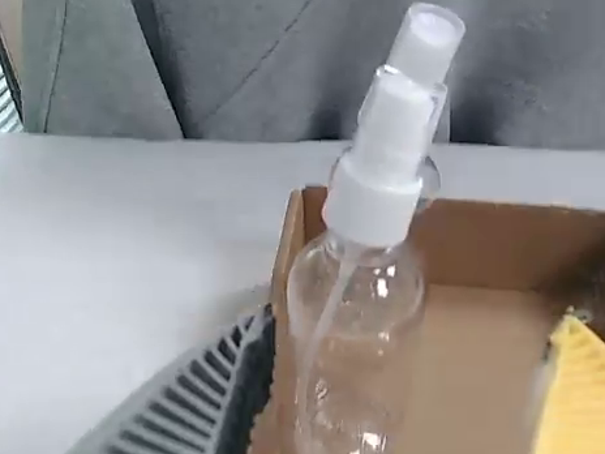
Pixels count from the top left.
Query: Which one is closer to the lens, the point at (291, 440) or the point at (453, 125), in this image? Reply in plain English.
Result: The point at (291, 440), I think.
Query: Compute the depth of the point at (150, 11) in camera coordinates. Reply in plain English.
Result: About 0.333 m from the camera.
Query: In three-dimensional space, how far apart are the point at (291, 440) and the point at (453, 125)? Reply in plain English.
Result: Approximately 0.233 m.
Query: Can you tell how far the point at (562, 123) is from the camera? Reply in plain English.
Result: 0.365 m.
